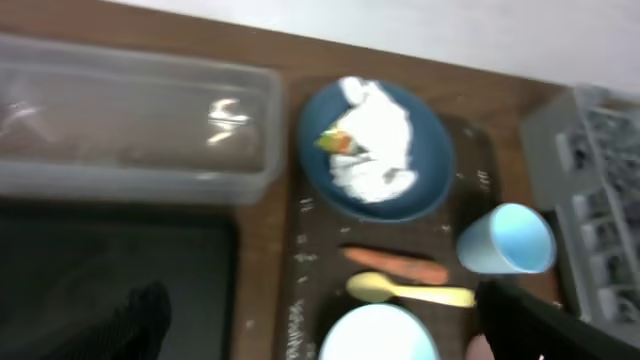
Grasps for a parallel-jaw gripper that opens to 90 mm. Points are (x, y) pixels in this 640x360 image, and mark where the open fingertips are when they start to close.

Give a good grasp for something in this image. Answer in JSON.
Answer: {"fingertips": [[487, 207], [522, 282]]}

